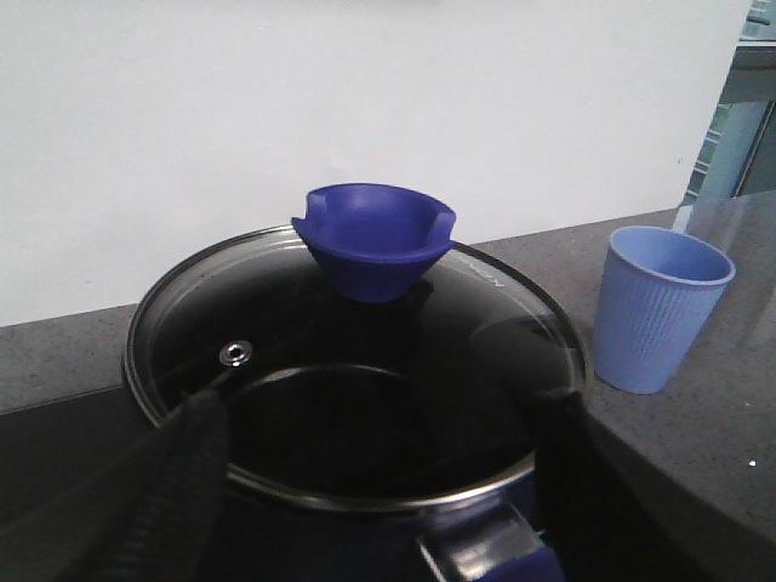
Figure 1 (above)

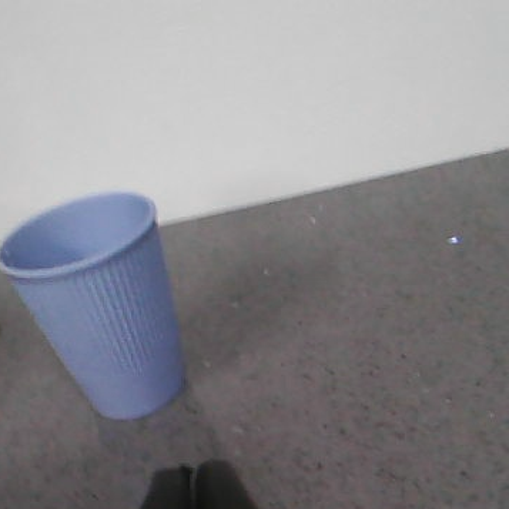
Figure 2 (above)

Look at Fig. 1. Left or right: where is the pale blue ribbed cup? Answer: right
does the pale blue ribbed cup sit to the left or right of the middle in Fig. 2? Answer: left
